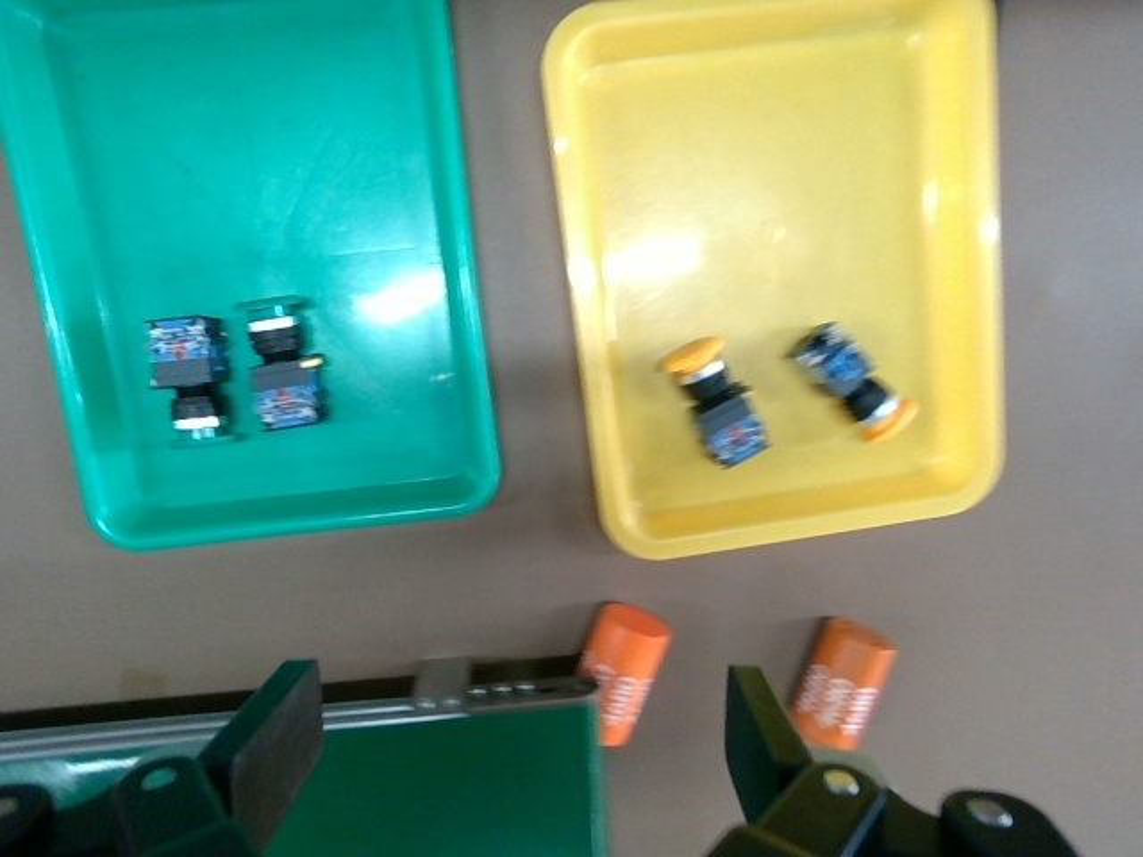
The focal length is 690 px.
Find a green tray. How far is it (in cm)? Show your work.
Location: (216, 156)
Edges: (35, 279), (468, 231)
Size in the image = √((468 − 35)² + (279 − 231)²) = 436 px
Actual size ≈ 25.3 cm
Depth = focal length × actual size ÷ size in the image = 690 × 25.3 ÷ 436 = 40.0 cm
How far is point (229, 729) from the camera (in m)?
0.120
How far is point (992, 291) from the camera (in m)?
0.432
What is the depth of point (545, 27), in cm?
41.4
